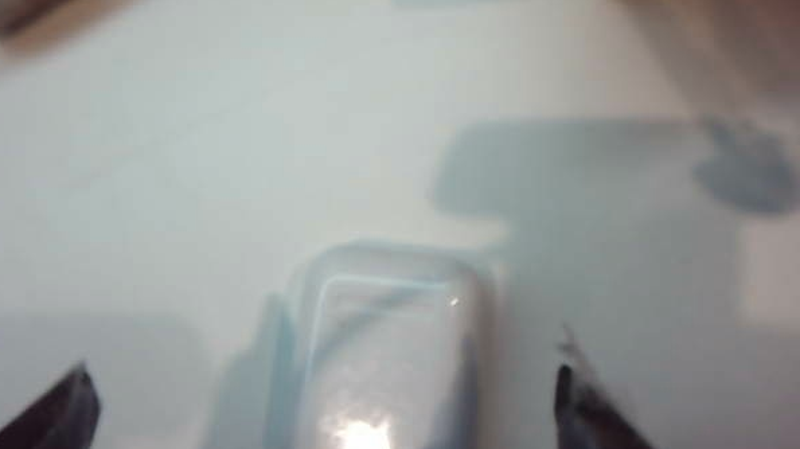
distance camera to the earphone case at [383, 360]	13.5 centimeters
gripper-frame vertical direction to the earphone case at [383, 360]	Down
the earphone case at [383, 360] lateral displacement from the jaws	Right by 1.0 centimeters
